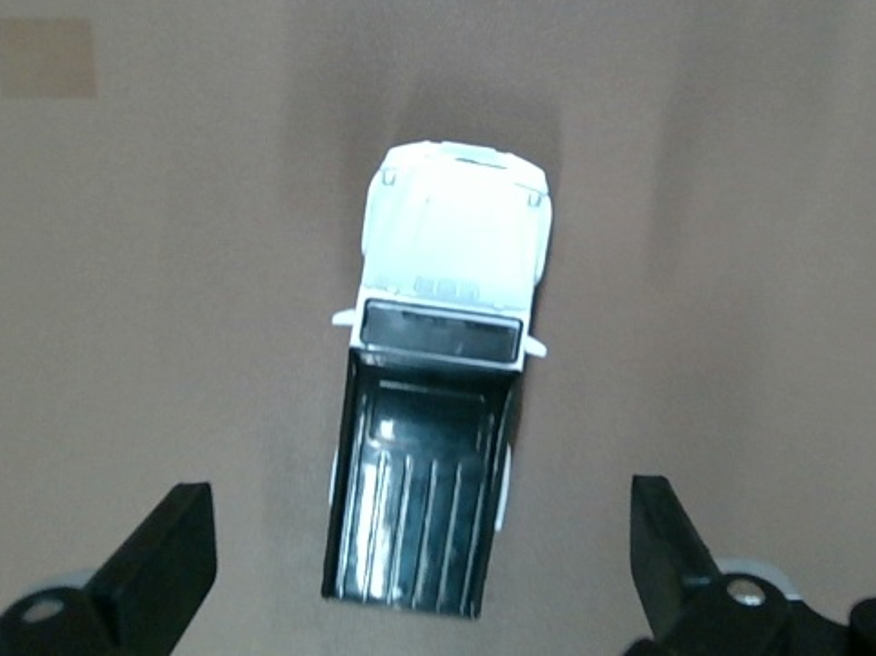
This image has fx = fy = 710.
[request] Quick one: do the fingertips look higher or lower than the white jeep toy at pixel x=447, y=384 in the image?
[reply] lower
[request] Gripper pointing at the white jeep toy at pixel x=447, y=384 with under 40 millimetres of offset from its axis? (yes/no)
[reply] yes
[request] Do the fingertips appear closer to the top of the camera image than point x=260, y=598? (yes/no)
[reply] yes
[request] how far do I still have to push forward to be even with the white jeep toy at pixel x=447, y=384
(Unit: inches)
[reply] approx. 0.6 inches
